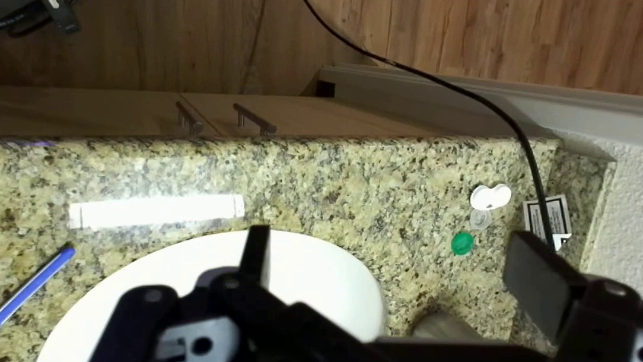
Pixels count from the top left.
Prompt: How far into the scene is the point at <9, 353>, counting from the camera? Roughly is fine. Reply in plain English.
Response: The point at <9, 353> sits 0.40 meters from the camera.

Prompt: I'd like the distance from the camera to the point at <410, 260>. Roughly is fine. Reply in plain English.
Response: The depth of the point at <410, 260> is 0.57 meters.

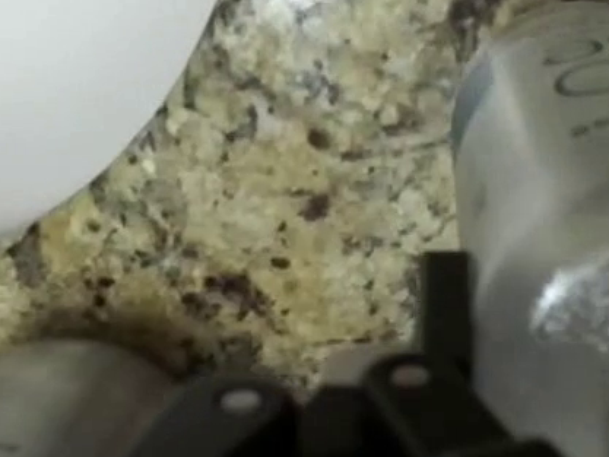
Prompt: How far into the scene is the point at <523, 397>, counting from the camera? Roughly is fine. Reply in plain English.
Response: The point at <523, 397> sits 0.13 meters from the camera.

Prompt: I'd like the distance from the camera to the point at <75, 18>. Roughly is fine. Reply in plain English.
Response: The depth of the point at <75, 18> is 0.29 meters.

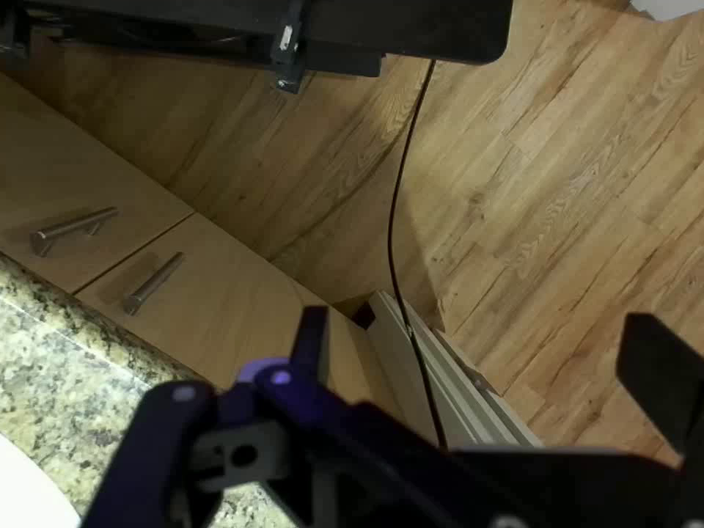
Prompt: How far into the scene is the point at <393, 490>, counting from the camera? Roughly is fine. Reply in plain English.
Response: The point at <393, 490> sits 0.08 meters from the camera.

Prompt: I'd like the distance from the camera to the point at <318, 183>. Roughly is fine. Reply in plain English.
Response: The depth of the point at <318, 183> is 1.27 meters.

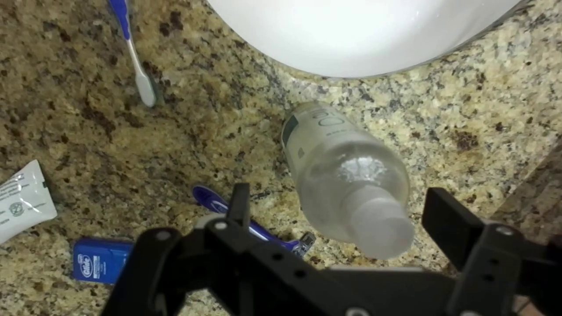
Prompt: How far into the scene is the point at <335, 302>, counting from the camera? Roughly is fine. Reply in plain English.
Response: The point at <335, 302> sits 0.07 meters from the camera.

Prompt: I'd like the distance from the camera to the point at <104, 45>. Roughly is fine. Reply in plain English.
Response: The depth of the point at <104, 45> is 0.24 meters.

